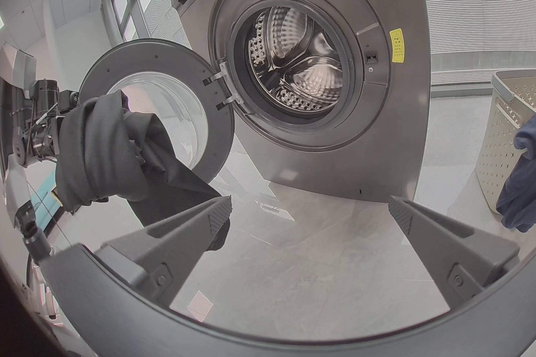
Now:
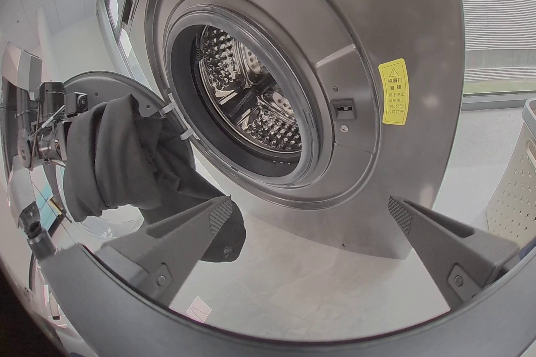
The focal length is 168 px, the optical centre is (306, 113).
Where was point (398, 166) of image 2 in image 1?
[402, 91]
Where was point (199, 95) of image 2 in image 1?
[246, 67]
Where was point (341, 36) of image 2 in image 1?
[371, 18]
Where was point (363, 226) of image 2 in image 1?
[380, 158]
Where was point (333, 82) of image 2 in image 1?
[366, 42]
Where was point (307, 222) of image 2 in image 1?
[332, 169]
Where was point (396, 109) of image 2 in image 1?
[398, 53]
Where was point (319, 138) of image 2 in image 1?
[354, 79]
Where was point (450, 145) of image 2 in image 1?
[428, 74]
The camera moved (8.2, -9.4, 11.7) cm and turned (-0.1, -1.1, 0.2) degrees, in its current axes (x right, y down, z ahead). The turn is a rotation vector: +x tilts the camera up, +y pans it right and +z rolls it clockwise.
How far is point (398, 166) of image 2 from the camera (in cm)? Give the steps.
Match in image 1: (402, 91)
Lens distortion: too large to triangulate
Estimated depth ≈ 15.5 cm
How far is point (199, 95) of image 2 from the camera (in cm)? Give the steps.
Match in image 1: (246, 67)
Lens distortion: too large to triangulate
Estimated depth ≈ 35.6 cm
